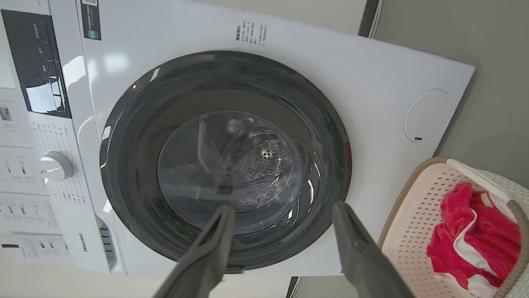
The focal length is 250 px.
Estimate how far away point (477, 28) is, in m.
0.491
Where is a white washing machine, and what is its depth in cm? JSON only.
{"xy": [217, 106], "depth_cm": 42.7}
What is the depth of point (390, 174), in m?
0.559
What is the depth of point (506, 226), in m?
0.360
